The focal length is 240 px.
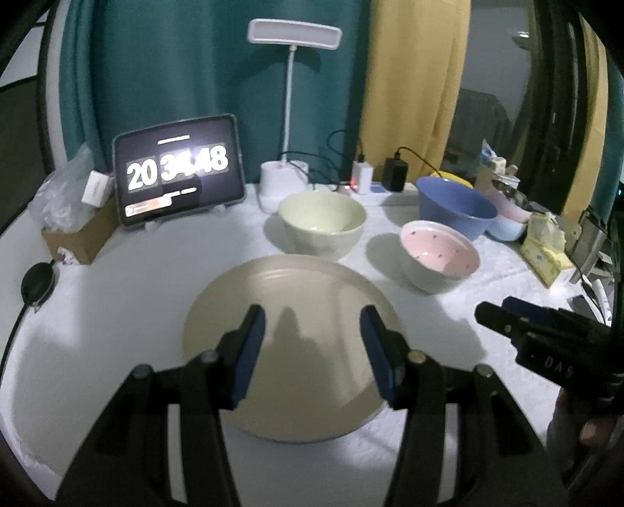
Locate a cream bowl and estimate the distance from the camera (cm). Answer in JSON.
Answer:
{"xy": [322, 224], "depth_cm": 37.0}

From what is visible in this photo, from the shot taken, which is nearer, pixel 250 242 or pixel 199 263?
pixel 199 263

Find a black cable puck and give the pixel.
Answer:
(37, 289)

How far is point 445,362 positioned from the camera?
20.4 cm

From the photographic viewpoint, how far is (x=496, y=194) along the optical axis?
1.150 ft

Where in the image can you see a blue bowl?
(454, 211)

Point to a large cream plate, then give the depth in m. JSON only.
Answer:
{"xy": [293, 351], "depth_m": 0.208}

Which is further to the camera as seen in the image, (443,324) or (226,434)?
(443,324)

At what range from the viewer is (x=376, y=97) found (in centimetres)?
38.5

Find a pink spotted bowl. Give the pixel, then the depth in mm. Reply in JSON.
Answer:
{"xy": [439, 259], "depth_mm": 324}

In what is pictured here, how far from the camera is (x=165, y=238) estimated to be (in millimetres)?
335

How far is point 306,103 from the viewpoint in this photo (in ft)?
1.31

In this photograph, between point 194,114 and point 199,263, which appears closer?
point 199,263

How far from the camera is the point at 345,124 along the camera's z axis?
469 mm

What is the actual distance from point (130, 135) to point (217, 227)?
0.822ft

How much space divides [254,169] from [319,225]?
21.0 cm

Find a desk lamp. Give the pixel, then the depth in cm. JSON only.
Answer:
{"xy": [283, 181], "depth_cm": 42.5}

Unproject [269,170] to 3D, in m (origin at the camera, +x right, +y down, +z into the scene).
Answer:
(-0.074, -0.146, 0.412)

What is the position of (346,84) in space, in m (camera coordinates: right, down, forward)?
(0.074, -0.348, 0.408)

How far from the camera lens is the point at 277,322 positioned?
9.02 inches

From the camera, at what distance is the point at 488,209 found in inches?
13.74

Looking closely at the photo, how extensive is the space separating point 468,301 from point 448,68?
459 mm

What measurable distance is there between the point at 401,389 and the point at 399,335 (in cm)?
2.8
